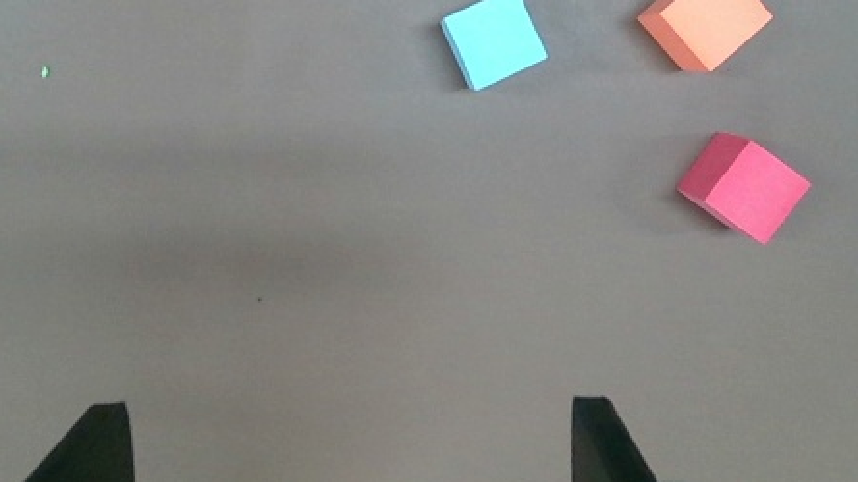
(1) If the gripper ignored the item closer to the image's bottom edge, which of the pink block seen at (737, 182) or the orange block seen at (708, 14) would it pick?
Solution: the orange block
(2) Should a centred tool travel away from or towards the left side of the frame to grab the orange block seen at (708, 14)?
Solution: away from
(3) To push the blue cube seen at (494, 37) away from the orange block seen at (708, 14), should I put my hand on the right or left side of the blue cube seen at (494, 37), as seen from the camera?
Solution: right
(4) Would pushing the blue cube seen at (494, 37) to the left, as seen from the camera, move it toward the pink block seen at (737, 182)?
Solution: no
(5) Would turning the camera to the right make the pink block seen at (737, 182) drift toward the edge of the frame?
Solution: no
